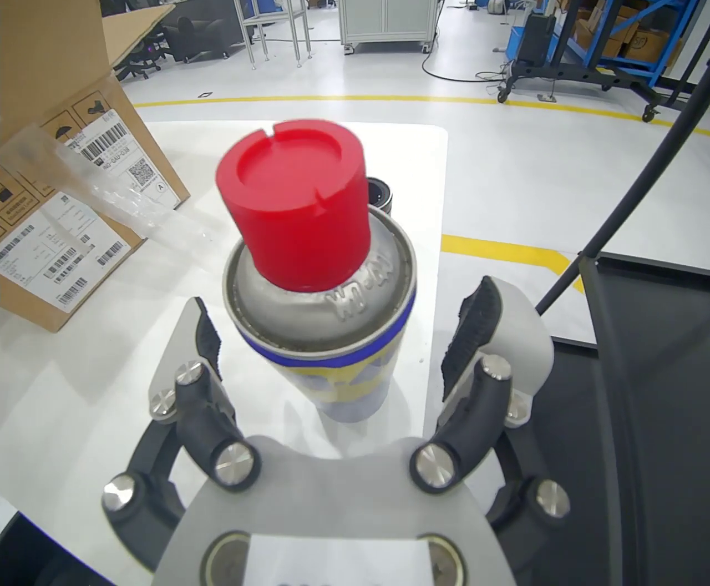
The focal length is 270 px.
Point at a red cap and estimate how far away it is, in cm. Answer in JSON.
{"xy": [294, 190], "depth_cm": 5.4}
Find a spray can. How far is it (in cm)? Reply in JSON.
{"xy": [319, 287], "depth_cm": 7.2}
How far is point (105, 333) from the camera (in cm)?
26.1
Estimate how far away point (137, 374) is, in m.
0.235
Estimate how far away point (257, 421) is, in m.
0.204
